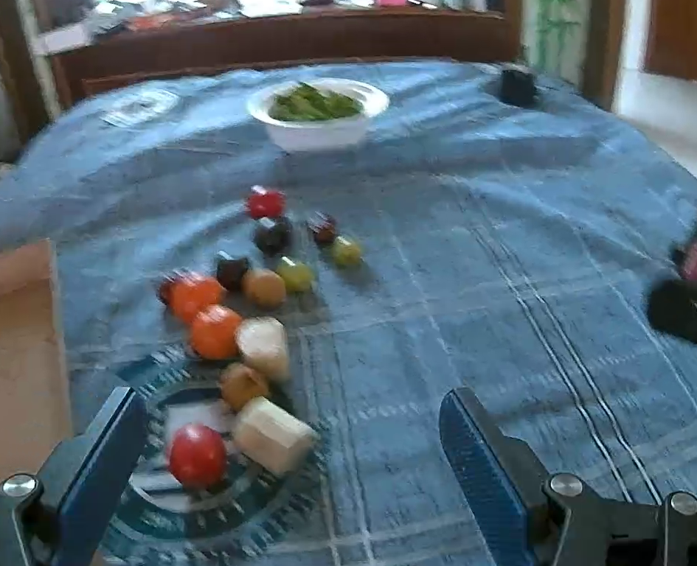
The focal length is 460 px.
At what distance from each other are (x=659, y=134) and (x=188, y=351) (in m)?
3.067

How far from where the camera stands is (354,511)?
0.674ft

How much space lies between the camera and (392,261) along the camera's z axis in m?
0.349

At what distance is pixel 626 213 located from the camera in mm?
394

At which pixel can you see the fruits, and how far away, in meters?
[265, 350], 0.253 meters

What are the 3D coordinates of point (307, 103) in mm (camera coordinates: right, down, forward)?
(-41, -195, 467)

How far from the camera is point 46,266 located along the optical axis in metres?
0.334

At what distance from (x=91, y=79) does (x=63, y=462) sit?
1.269 metres

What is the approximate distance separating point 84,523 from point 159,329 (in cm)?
24.8

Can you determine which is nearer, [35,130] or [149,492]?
[149,492]

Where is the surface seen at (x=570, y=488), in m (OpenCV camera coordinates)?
(0.043, 0.039, 0.073)

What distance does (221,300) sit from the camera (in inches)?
11.57

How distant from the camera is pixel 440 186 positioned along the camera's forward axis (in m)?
0.426

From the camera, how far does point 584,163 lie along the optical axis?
1.528 ft

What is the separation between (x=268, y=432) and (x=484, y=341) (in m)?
0.151

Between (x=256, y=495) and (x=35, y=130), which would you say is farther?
(x=35, y=130)

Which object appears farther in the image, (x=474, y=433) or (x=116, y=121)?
(x=116, y=121)

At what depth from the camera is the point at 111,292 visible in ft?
1.074
